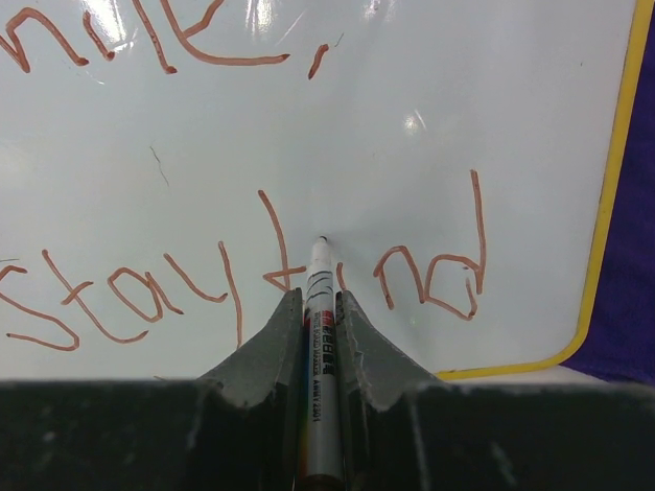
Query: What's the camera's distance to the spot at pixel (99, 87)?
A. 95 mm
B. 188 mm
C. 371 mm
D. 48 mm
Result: B.
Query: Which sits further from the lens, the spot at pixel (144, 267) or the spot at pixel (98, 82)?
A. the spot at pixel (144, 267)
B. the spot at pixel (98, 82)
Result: A.
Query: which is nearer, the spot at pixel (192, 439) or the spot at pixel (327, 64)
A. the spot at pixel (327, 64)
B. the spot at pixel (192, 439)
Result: B.
